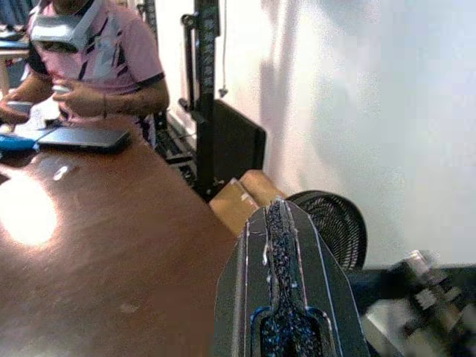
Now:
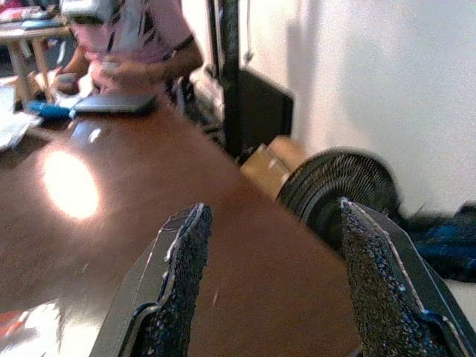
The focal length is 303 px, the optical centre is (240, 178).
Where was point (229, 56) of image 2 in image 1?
[204, 90]
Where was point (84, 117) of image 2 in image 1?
[49, 153]
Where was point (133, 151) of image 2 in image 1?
[103, 193]
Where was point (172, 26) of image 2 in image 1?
[148, 59]
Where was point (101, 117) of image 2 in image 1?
[68, 154]
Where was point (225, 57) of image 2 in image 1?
[200, 91]
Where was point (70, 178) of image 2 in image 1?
[31, 223]
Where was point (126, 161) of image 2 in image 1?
[95, 205]
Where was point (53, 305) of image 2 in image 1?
out of view
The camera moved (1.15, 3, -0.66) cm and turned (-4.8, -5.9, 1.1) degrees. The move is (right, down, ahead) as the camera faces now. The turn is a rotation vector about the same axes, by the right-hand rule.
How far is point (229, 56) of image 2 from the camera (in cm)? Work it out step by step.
Match in image 1: (204, 90)
Lens distortion: small
Without the rotation = (204, 90) rotated by (4.8, 5.9, -1.1) degrees = (233, 63)
Parallax in y = 63 − 56 = 7 px, too small to triangulate
Depth ≈ 102.3 cm
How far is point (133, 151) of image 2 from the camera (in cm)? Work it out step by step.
Match in image 1: (103, 193)
Lens distortion: small
Without the rotation = (103, 193) rotated by (4.8, 5.9, -1.1) degrees = (139, 170)
Parallax in y = 170 − 151 = 19 px
Pixels from centre = 170 − 178 = -8 px
Depth = (focal length × move down − pixels from centre × move ahead) ÷ parallax = (303 × 3 − (-8) × (-0.66)) ÷ 19 = (909 − 5.28) ÷ 19 = 903.72 ÷ 19 = 47.6 cm
